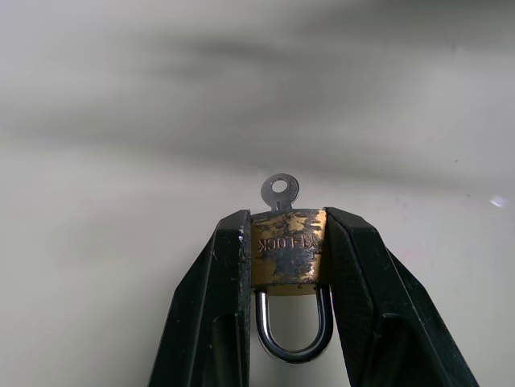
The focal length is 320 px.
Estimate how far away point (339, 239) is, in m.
0.079
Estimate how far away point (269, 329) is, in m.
0.082
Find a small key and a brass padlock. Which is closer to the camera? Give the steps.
Small key: pixel (279, 191), depth ≈ 10.5 cm
Brass padlock: pixel (288, 260), depth ≈ 8.3 cm
Depths: 8.3 < 10.5
Answer: brass padlock
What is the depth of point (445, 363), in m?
0.052
